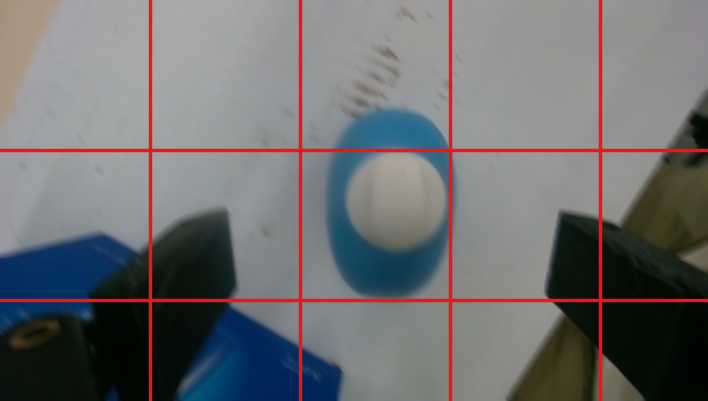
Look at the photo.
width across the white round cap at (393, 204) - 3.2 cm
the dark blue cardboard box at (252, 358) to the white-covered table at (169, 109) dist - 21.5 cm
